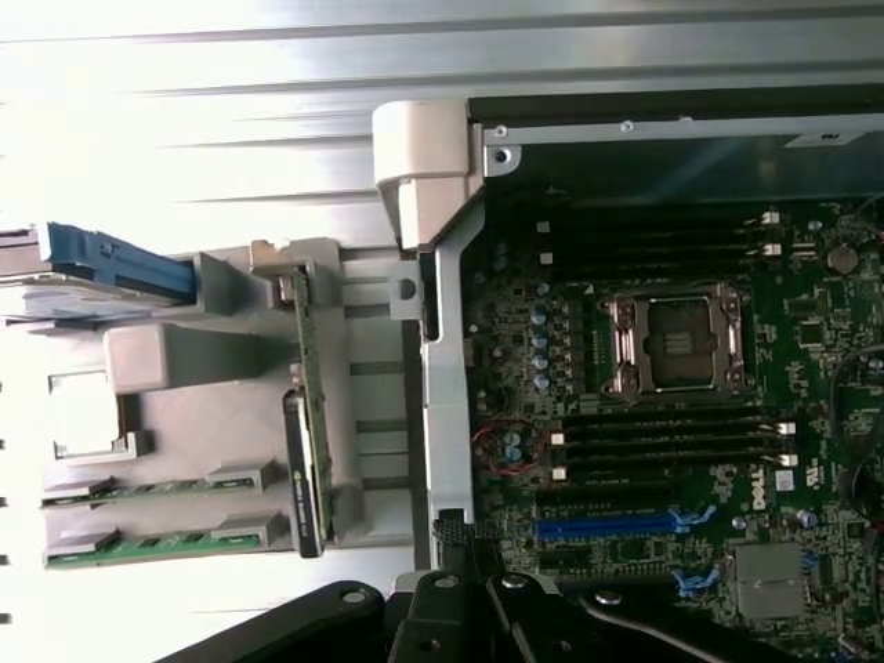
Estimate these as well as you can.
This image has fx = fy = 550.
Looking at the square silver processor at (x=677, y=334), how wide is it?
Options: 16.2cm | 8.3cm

8.3cm

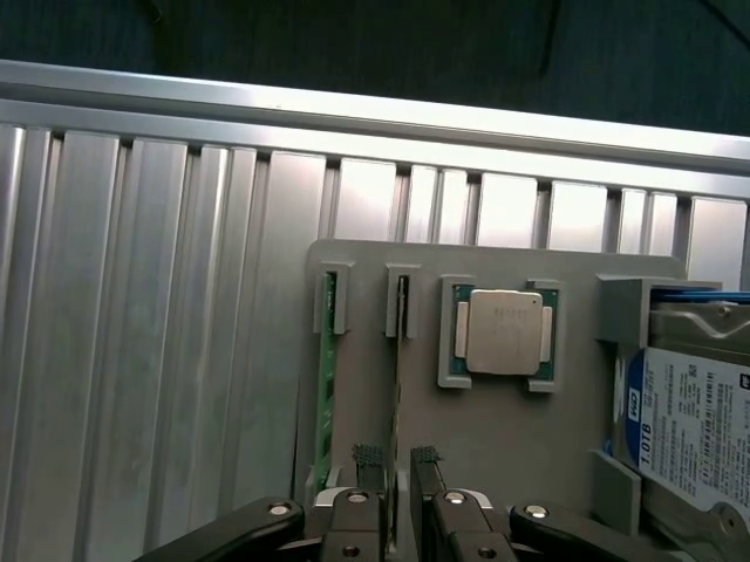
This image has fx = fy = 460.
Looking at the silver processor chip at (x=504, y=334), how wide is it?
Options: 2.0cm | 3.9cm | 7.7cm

3.9cm

